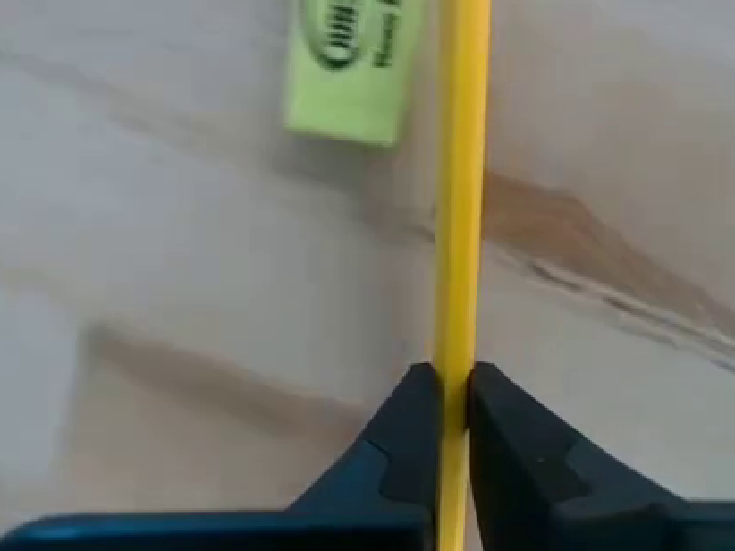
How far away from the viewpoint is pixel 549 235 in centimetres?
10.6

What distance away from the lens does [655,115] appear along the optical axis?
9.9 cm

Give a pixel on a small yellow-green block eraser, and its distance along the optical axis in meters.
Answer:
(353,49), 0.096 meters

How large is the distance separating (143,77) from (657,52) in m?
0.09

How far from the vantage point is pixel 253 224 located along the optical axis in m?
0.11

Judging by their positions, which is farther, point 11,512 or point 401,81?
point 11,512

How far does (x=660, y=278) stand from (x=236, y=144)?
0.270ft

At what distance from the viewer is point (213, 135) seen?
0.10m

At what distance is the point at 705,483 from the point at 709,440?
11 millimetres

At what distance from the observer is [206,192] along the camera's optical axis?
0.11 metres

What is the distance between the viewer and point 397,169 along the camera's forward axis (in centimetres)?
10.4

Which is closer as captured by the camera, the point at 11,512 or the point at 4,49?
the point at 4,49

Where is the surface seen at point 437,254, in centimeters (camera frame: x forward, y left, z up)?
(10.2, -1.2, 0.4)

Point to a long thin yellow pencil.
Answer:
(458, 165)

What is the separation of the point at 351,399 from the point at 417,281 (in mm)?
28

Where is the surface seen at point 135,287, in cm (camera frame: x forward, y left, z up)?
(11.4, 4.4, -0.2)

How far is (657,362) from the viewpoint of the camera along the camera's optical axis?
11.2 cm

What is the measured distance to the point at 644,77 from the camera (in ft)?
0.32
